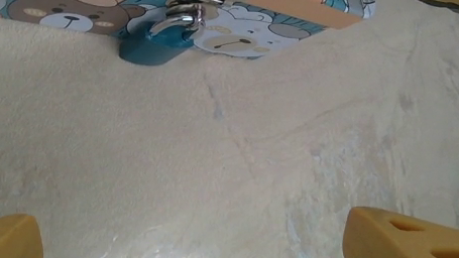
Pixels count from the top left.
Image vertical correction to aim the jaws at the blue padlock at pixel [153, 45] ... up
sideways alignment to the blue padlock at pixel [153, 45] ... left: 17 mm
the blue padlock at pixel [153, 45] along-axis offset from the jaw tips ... 90 mm
